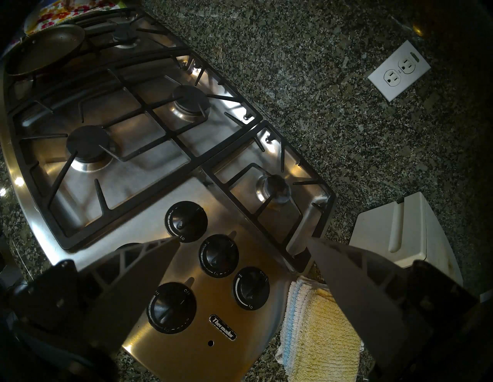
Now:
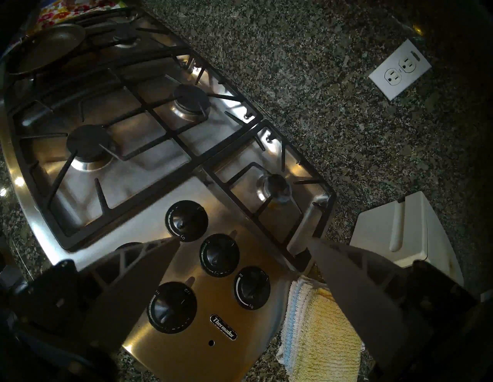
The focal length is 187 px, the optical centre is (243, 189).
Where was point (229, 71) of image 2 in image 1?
[229, 72]
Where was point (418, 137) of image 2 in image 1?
[417, 138]
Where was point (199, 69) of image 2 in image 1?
[198, 69]
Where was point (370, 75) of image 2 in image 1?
[369, 77]
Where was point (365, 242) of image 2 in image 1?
[364, 242]
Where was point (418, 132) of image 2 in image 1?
[417, 133]
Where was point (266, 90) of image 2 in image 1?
[265, 91]
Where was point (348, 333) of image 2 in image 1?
[347, 333]
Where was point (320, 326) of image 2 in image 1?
[319, 326]
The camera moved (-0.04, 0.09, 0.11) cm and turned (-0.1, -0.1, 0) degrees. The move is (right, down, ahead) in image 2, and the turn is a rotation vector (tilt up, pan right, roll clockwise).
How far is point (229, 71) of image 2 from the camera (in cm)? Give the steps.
Same point in image 1: (229, 72)
Lens distortion: too large to triangulate
Depth by eye ≈ 51.9 cm
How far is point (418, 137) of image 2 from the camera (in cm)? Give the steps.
Same point in image 1: (417, 138)
Lens distortion: too large to triangulate
Depth by eye ≈ 33.2 cm
